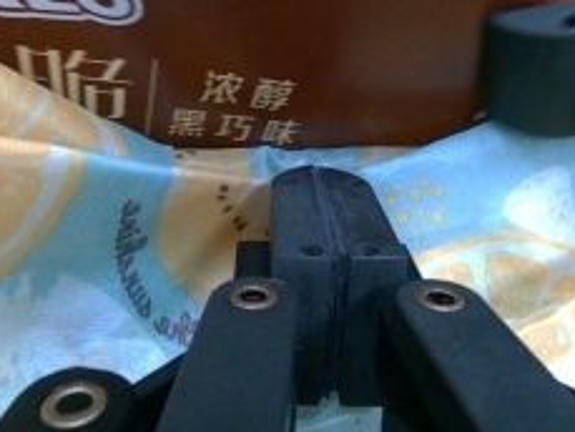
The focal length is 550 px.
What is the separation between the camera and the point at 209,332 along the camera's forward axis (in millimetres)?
66

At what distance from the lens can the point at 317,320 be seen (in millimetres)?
80

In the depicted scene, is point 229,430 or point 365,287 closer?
point 229,430

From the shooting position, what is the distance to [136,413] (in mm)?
60

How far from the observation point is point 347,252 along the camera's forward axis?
3.16 inches

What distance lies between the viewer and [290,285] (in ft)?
0.262

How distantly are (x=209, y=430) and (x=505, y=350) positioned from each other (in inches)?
1.37

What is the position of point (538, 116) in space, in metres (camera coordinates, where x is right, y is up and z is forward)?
(0.043, 0.017, 0.095)

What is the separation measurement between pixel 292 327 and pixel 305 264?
0.014 meters

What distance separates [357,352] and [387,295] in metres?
0.010

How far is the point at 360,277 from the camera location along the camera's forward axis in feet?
0.260

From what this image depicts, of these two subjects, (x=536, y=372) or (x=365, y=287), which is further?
(x=365, y=287)

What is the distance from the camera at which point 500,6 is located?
99mm

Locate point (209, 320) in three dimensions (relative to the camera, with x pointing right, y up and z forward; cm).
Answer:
(-1.0, -1.3, 6.8)

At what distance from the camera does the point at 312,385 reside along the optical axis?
0.082m

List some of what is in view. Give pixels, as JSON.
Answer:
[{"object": "box", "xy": [274, 28]}]
